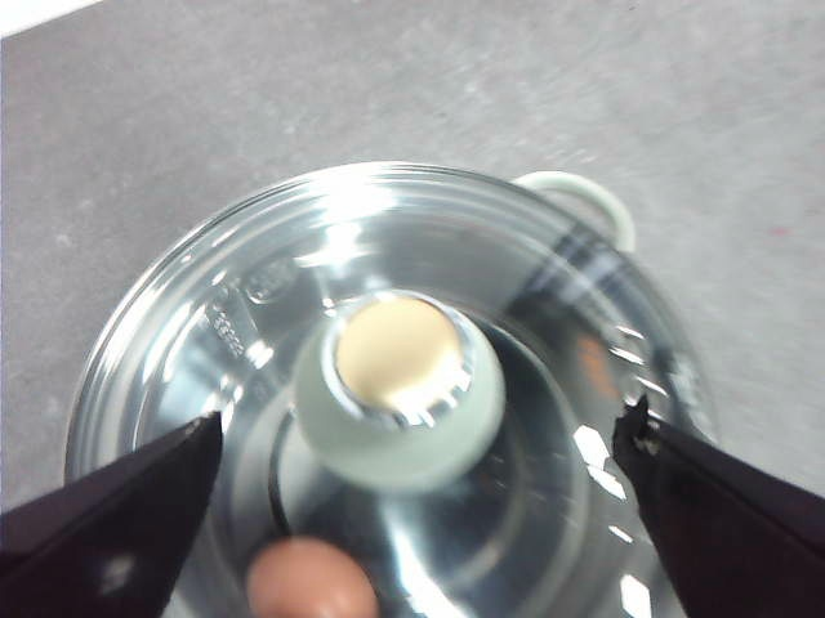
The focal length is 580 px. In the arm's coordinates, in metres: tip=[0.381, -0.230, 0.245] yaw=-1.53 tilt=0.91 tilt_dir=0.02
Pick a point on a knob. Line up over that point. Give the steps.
Knob: at (397, 401)
Going straight down, the gripper lands at: (416, 558)
Gap right in the image ~ -0.007 m
Gap up in the image ~ 0.023 m
Image right, in the arm's axes = (cos(yaw), sin(yaw)) = (cos(-1.53), sin(-1.53)) = (0.041, -0.999)
Image up, in the arm's axes = (-sin(yaw), cos(yaw)) = (0.999, 0.041)
Move = gap right * image right + gap up * image up = -0.007 * (0.041, -0.999) + 0.023 * (0.999, 0.041) = (0.023, 0.008) m
Goal = tip + move = (0.381, -0.230) + (0.023, 0.008) = (0.404, -0.222) m
Length of the move = sqrt(0.023**2 + 0.008**2) = 0.024 m
Lined up before the move (within 0.02 m)? 0.024 >= 0.02, so no
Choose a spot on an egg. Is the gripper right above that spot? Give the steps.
Egg: at (311, 583)
Going straight down, the gripper lands at: (416, 558)
Gap right in the image ~ -0.044 m
Gap up in the image ~ -0.016 m
Image right, in the arm's axes = (cos(yaw), sin(yaw)) = (cos(-1.53), sin(-1.53)) = (0.041, -0.999)
Image up, in the arm's axes = (-sin(yaw), cos(yaw)) = (0.999, 0.041)
Move = gap right * image right + gap up * image up = -0.044 * (0.041, -0.999) + (-0.016) * (0.999, 0.041) = (-0.018, 0.043) m
Goal = tip + move = (0.381, -0.230) + (-0.018, 0.043) = (0.363, -0.187) m
Length of the move = sqrt((-0.018)**2 + 0.043**2) = 0.047 m
Lined up (within 0.02 m)? 0.047 >= 0.02, so no
